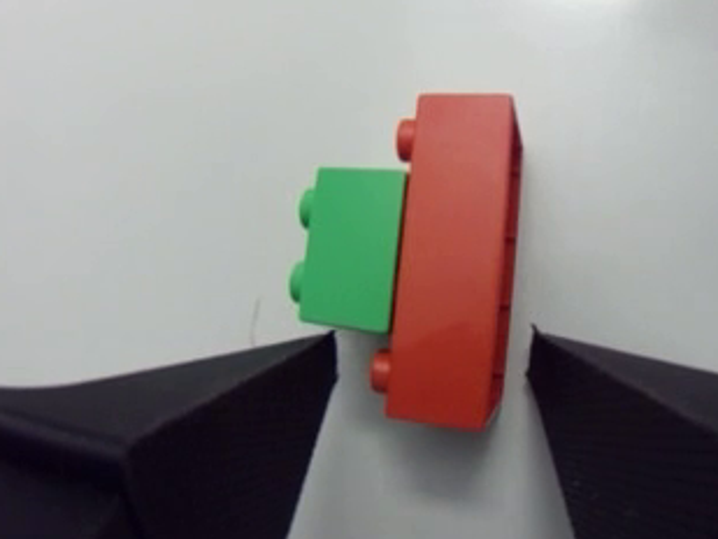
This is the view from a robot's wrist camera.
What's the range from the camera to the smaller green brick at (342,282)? 4 in
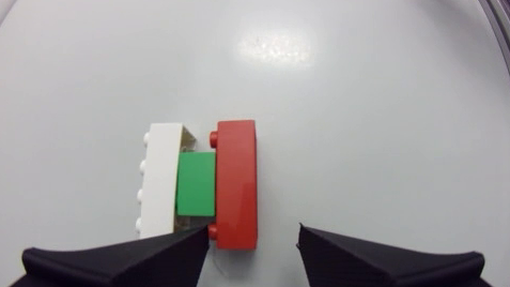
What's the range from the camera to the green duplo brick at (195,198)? 5 in
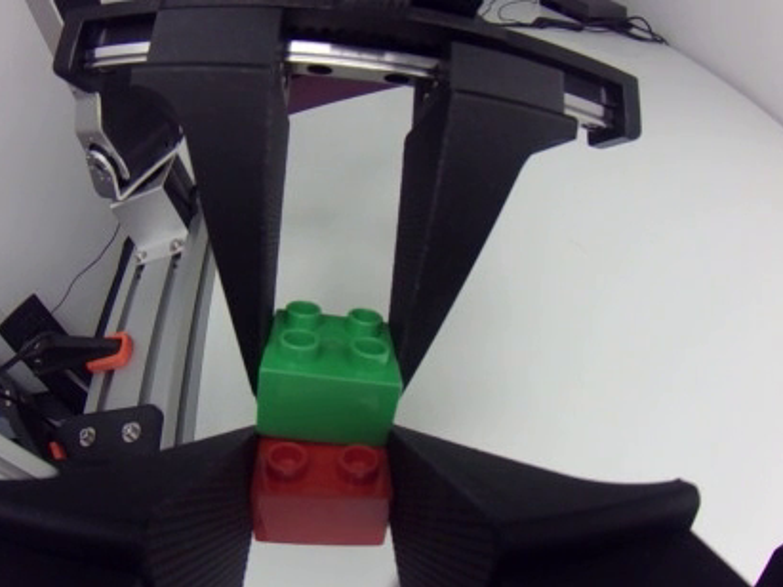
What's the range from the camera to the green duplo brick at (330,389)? 4 in
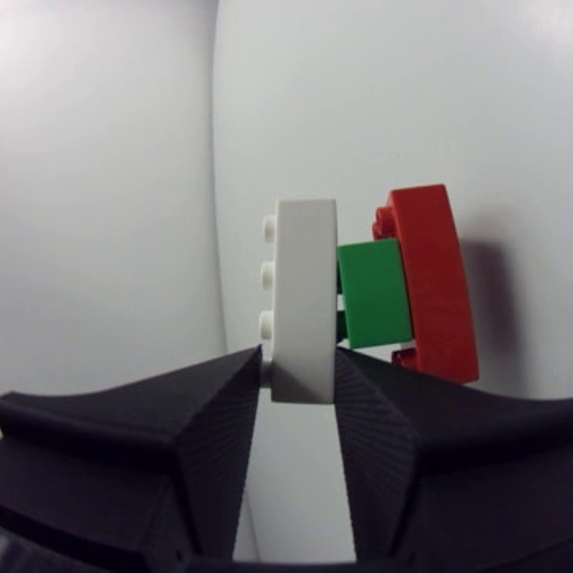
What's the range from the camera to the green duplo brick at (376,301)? 5 in
